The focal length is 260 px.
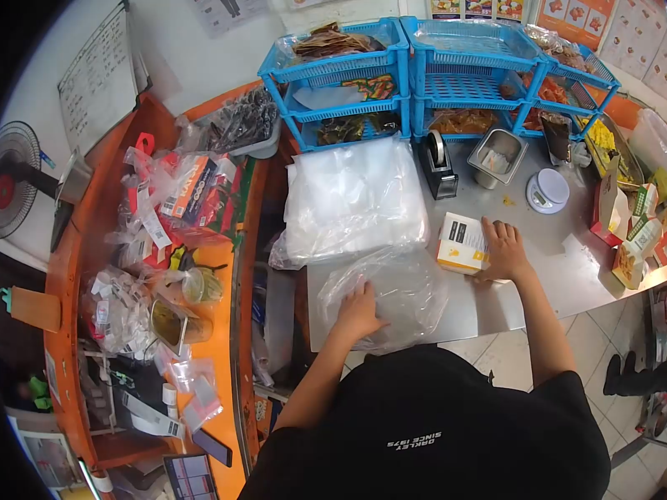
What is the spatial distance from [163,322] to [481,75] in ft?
3.71

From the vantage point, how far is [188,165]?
1.949 ft

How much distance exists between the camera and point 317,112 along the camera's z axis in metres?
0.56

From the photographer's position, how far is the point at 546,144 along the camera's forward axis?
522 mm

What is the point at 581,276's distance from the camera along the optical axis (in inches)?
16.27

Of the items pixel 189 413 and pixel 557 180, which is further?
pixel 189 413

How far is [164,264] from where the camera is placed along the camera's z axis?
0.73 meters

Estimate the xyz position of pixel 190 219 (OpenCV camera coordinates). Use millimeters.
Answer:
(-373, -81, 588)

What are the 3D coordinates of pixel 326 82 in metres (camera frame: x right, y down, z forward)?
(-0.037, -0.481, 0.627)

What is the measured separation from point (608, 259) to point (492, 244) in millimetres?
453

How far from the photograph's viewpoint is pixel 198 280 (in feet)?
1.90

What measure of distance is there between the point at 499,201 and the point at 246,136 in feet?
2.43

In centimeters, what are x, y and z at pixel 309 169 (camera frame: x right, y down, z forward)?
(-6.6, -20.5, 63.0)

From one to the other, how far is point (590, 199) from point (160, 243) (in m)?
1.31

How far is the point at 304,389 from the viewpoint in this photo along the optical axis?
0.37 m

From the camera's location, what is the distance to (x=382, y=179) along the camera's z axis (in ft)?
1.82

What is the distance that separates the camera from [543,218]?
19.71 inches

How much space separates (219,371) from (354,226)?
0.54 meters

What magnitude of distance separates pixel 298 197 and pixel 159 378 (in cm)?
78.4
